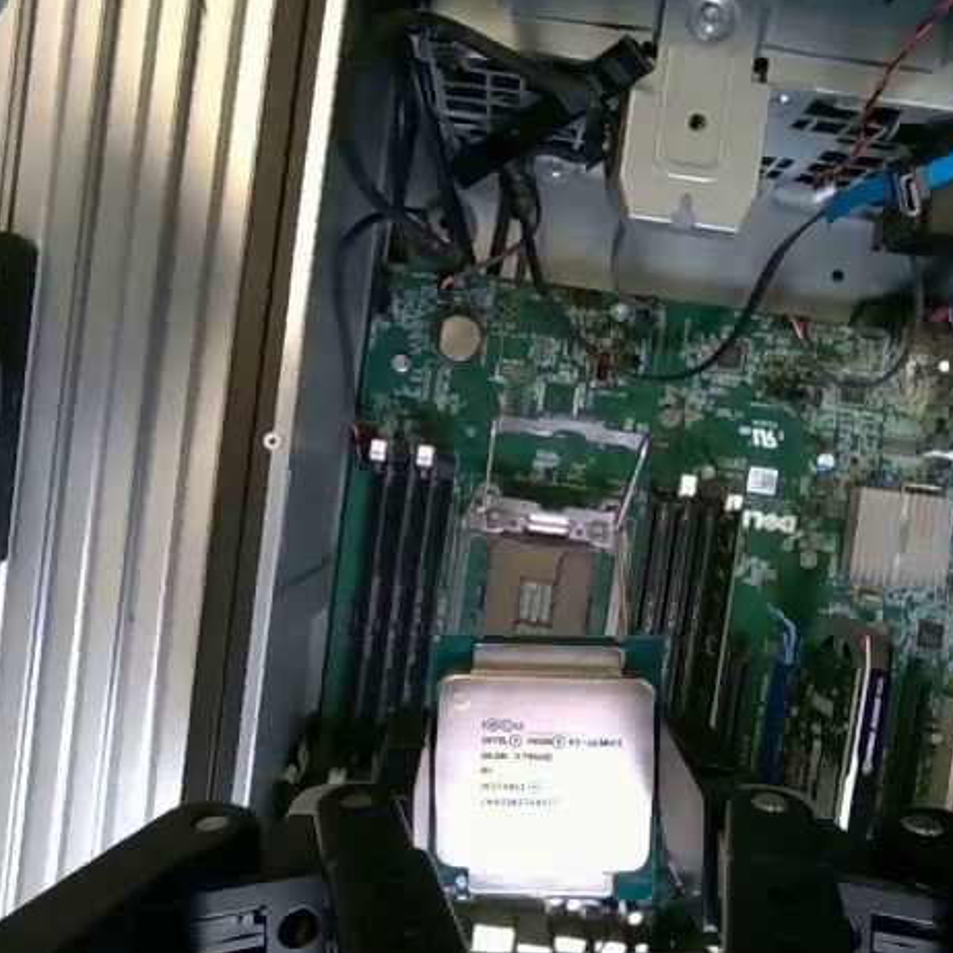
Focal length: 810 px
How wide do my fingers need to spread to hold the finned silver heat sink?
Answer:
1.9 inches.
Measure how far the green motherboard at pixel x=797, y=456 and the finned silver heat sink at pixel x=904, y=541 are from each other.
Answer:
2.3 inches.
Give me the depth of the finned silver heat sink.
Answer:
14.1 inches.
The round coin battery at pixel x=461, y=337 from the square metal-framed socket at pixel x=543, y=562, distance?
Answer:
4.2 inches.
